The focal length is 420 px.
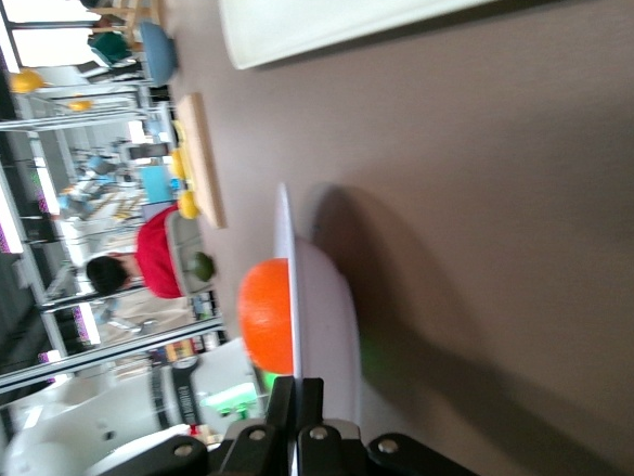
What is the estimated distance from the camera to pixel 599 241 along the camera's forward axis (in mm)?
102

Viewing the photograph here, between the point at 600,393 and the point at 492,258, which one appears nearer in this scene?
the point at 600,393

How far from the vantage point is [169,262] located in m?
1.95

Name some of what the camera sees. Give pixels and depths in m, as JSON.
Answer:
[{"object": "orange", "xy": [266, 314], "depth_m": 0.222}, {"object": "plate", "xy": [331, 308], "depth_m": 0.189}]

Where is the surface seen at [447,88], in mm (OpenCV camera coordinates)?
(44, -51, 143)

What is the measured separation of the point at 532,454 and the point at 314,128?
0.20 meters

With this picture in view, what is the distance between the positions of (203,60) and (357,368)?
0.55m

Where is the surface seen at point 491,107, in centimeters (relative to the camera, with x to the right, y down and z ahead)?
(5.3, -3.9, 12.6)

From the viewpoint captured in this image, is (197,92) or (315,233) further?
(197,92)

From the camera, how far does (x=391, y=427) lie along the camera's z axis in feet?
0.80

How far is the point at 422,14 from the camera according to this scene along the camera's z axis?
0.418 feet

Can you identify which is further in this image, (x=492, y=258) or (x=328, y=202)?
(x=328, y=202)

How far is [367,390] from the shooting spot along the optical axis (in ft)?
0.88

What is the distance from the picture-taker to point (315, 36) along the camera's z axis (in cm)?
22.5

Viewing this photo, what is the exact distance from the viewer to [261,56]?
0.997ft

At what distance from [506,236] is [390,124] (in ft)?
0.24

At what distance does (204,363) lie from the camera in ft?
2.53

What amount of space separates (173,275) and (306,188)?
71.38 inches
